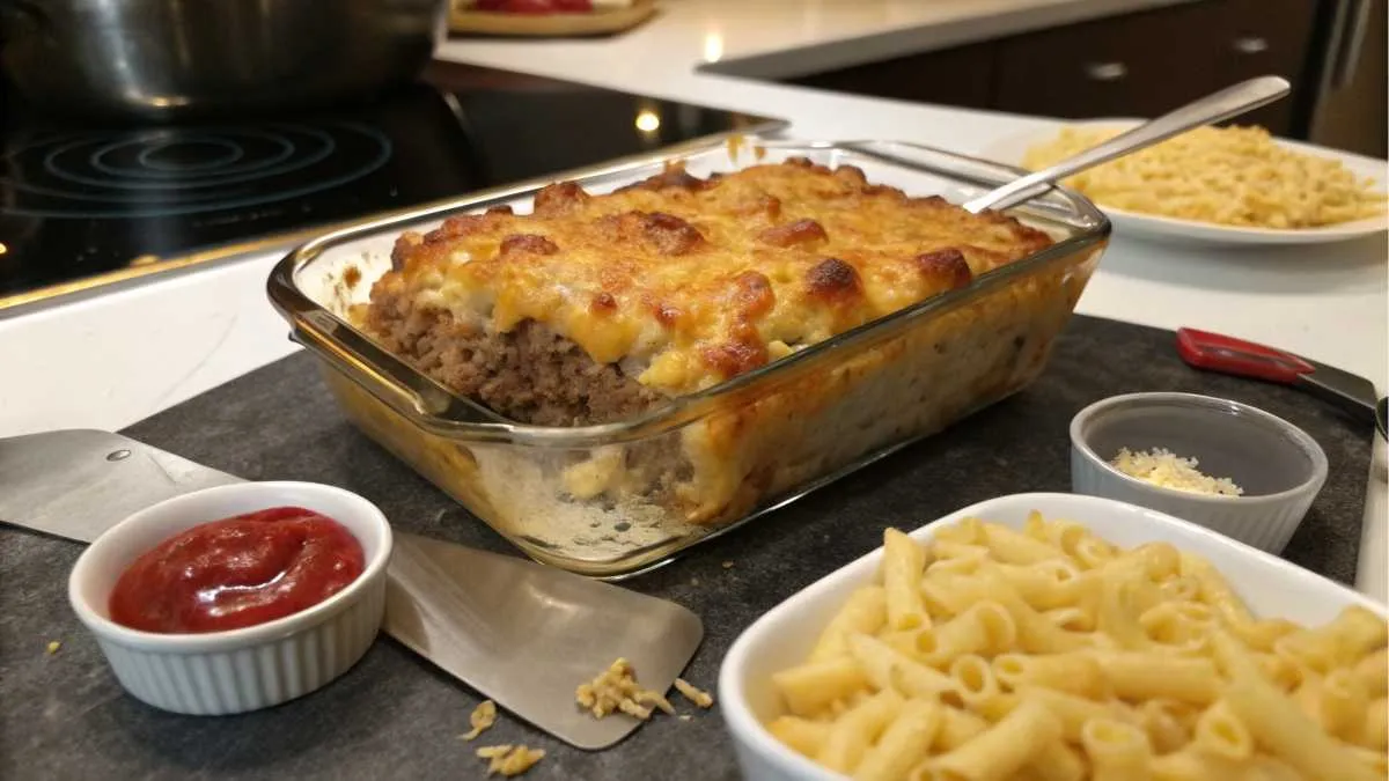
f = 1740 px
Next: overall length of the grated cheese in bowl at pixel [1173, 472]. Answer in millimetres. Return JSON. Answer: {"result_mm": 46}
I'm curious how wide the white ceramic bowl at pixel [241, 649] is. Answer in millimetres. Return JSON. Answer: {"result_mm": 88}
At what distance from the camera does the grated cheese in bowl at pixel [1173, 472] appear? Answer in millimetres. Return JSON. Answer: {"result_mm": 593}
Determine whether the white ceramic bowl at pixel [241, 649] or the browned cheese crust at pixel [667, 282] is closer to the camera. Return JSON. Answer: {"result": "white ceramic bowl"}
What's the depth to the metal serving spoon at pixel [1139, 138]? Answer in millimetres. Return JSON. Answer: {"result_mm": 760}
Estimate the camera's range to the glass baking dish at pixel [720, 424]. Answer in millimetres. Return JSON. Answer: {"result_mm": 553}
